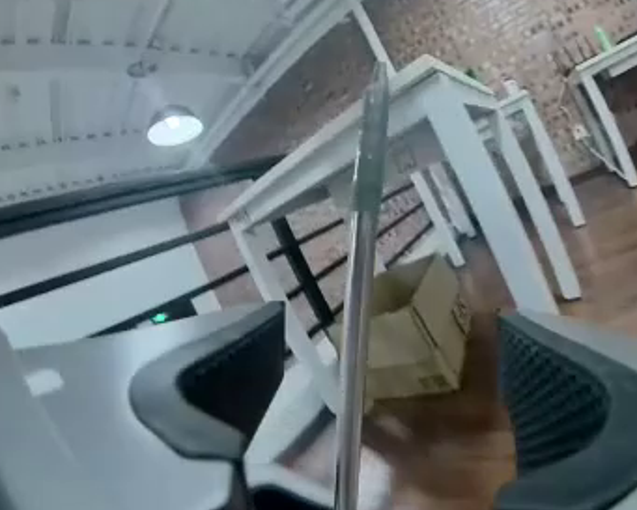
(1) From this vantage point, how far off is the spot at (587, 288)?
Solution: 67.1 cm
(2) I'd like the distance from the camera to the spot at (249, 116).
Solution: 335.7 cm
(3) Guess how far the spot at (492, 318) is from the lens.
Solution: 90.9 cm
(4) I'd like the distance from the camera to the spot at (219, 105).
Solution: 377.2 cm
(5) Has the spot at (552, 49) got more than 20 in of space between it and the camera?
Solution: yes
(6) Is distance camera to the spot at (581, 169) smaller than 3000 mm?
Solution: yes
